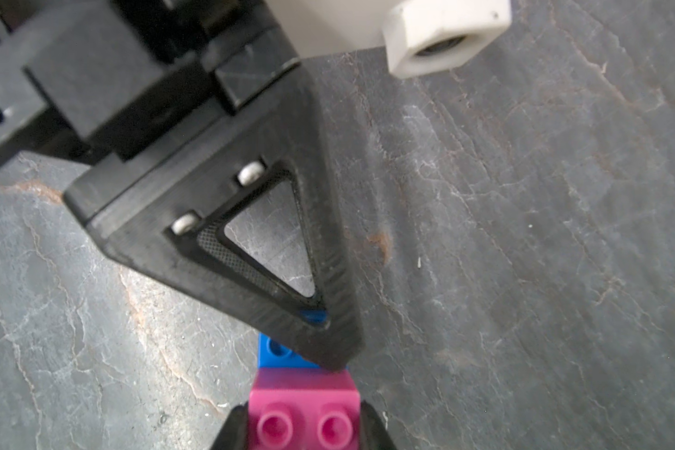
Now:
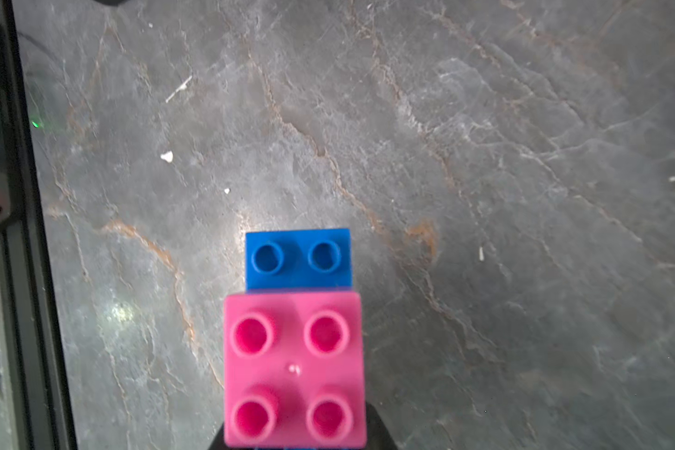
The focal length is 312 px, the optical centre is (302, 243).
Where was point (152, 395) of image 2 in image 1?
[79, 388]
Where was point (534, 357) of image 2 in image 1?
[446, 340]
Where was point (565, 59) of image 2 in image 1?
[484, 131]
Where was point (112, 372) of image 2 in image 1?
[16, 365]
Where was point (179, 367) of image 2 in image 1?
[120, 355]
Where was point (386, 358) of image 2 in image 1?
hidden
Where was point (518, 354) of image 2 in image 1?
[436, 338]
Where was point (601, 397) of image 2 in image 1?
[481, 366]
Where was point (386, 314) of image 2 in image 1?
hidden
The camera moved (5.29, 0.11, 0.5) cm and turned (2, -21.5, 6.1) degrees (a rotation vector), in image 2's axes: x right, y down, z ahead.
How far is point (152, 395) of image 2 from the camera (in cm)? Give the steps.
Same point in image 1: (79, 388)
Lens distortion: small, but non-square pixels can throw off triangulation
Estimated depth ≈ 20.4 cm
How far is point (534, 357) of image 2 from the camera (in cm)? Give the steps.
Same point in image 1: (446, 340)
Lens distortion: small, but non-square pixels can throw off triangulation
Estimated depth ≈ 13.3 cm
